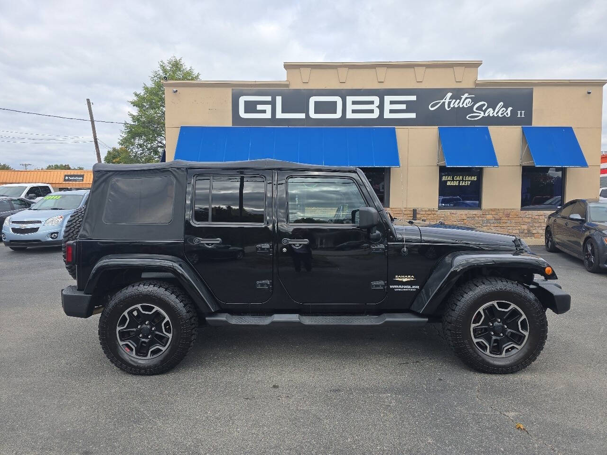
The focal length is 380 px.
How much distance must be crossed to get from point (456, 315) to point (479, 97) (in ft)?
37.8

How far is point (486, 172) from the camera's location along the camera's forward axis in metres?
12.7

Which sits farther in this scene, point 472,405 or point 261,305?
point 261,305

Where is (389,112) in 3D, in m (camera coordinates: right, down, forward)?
(2.93, -3.90, 12.88)

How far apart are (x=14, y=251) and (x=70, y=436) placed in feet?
33.2

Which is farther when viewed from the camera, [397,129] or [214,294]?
[397,129]

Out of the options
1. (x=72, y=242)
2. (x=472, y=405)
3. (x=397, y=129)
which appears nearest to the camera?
(x=472, y=405)

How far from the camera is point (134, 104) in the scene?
3571 cm

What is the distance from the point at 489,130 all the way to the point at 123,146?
3516cm

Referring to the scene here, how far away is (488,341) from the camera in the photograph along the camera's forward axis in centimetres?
345

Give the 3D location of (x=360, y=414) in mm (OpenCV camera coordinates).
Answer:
(425, 1395, 2832)

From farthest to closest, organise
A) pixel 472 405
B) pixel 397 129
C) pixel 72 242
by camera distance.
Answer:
pixel 397 129
pixel 72 242
pixel 472 405

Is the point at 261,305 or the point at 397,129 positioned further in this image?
the point at 397,129

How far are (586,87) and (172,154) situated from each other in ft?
46.3

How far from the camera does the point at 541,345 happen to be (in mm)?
3380

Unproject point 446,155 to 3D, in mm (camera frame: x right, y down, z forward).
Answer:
(4517, -2275, 11964)

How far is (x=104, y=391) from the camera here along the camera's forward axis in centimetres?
318

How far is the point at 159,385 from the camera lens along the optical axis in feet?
10.8

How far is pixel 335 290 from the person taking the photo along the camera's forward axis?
3555 mm

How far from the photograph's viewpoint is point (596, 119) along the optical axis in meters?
12.6

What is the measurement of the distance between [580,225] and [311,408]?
8.09 metres

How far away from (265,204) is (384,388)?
192 cm

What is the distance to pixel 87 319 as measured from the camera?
4.97m
